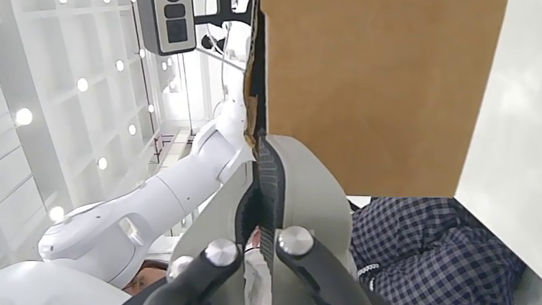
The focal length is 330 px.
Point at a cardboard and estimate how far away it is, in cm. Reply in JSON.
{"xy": [373, 68], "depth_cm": 12.2}
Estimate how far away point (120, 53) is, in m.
6.410
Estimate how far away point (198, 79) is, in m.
6.877
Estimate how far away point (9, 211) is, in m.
3.995
